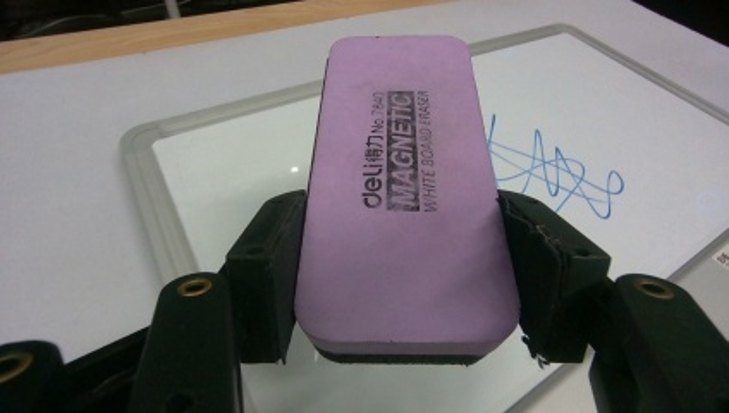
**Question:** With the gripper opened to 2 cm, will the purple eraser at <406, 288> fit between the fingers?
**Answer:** No.

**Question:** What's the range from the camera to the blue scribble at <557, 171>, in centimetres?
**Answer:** 25.9 cm.

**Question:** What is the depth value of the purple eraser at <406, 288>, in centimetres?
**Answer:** 7.9 cm.

